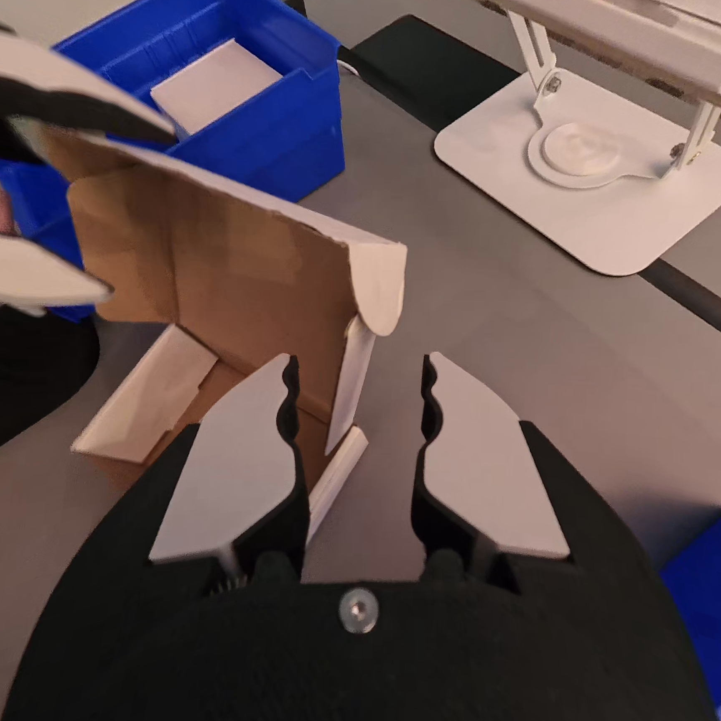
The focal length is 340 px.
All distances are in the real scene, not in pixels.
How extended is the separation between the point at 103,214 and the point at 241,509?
17.5 cm

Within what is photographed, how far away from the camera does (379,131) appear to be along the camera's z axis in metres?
0.366

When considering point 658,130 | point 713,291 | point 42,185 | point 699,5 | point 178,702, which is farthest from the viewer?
point 42,185

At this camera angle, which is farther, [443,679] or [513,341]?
[513,341]

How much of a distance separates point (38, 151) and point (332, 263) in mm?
145

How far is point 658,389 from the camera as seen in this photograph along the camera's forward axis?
0.228 meters

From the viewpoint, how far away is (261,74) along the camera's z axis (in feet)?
1.097

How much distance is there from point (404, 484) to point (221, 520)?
0.181 metres

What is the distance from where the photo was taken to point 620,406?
0.228 metres

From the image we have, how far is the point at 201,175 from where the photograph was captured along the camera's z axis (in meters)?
0.149

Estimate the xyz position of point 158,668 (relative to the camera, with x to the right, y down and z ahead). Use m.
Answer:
(-0.027, 0.041, 0.043)

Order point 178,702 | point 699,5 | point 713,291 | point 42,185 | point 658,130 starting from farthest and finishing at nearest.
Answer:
1. point 42,185
2. point 658,130
3. point 713,291
4. point 699,5
5. point 178,702

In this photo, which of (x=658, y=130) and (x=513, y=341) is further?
(x=658, y=130)

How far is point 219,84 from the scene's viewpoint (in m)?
0.339

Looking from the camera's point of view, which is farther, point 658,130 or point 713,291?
point 658,130

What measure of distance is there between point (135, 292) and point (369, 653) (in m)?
0.217

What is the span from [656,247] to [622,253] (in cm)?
2.5

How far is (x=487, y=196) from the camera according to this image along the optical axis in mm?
312

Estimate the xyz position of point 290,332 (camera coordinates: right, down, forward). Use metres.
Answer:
(-0.042, -0.016, 0.204)

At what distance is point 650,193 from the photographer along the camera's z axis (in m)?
0.284

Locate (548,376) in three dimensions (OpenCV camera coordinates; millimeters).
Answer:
(137, 13, 243)

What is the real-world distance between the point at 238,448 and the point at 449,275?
0.247 metres

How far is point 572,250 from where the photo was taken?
27.4cm
